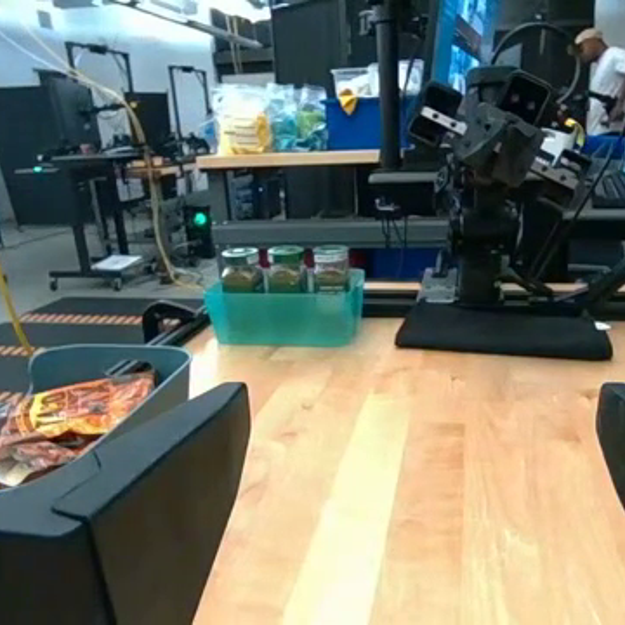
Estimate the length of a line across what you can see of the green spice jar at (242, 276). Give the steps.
Physical size: about 5.3 cm
Opposite edges: (242, 249), (242, 292)
Size in pixels = 292 - 249 = 43 px
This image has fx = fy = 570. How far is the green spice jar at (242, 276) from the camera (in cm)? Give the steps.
Depth = focal length * physical size / size in pixels = 570 * 5.3 / 43 = 70.3 cm
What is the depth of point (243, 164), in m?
2.422
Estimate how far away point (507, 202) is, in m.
0.702
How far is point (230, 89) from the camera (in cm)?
239.2
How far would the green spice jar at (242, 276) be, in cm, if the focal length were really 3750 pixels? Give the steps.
Depth = focal length * physical size / size in pixels = 3750 * 5.3 / 43 = 462.2 cm
